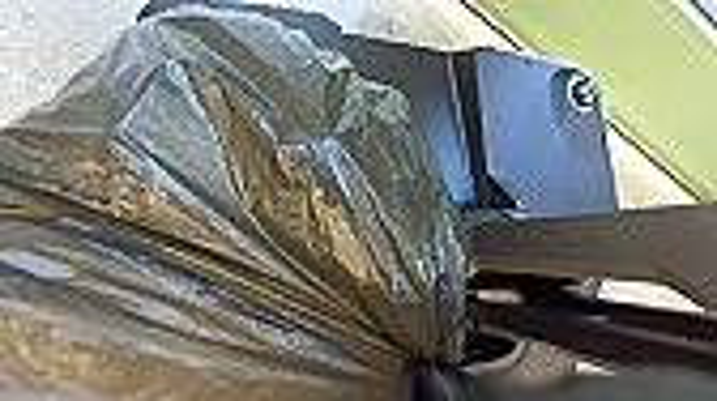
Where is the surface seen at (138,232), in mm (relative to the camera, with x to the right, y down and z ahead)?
(-76, 11, 133)

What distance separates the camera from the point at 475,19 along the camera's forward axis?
34.02 inches

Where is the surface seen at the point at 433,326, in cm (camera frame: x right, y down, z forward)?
(2.4, 4.0, 12.4)

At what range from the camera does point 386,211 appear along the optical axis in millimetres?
139

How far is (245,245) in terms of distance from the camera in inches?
5.15

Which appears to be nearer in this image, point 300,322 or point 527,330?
point 300,322

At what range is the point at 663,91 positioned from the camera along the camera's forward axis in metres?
1.038

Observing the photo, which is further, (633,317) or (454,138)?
(454,138)

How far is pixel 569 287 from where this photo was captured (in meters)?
0.235

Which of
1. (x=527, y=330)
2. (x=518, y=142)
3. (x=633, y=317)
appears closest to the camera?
(x=633, y=317)

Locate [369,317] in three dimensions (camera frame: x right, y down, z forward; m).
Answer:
(0.003, 0.038, 0.124)

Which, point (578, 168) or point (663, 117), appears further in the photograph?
point (663, 117)

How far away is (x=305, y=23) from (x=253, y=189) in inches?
14.86

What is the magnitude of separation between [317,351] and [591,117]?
23.79 inches

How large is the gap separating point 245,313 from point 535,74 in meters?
0.562

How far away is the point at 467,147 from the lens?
0.532 meters

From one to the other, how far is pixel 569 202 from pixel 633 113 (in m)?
0.686

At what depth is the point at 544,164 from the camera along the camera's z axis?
1.759 ft

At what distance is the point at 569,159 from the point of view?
0.553 metres

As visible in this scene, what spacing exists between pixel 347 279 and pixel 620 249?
151 millimetres

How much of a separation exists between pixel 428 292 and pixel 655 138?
1240mm

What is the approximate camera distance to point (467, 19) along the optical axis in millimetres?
856

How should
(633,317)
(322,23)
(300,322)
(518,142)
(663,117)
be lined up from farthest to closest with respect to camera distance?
(663,117)
(518,142)
(322,23)
(633,317)
(300,322)
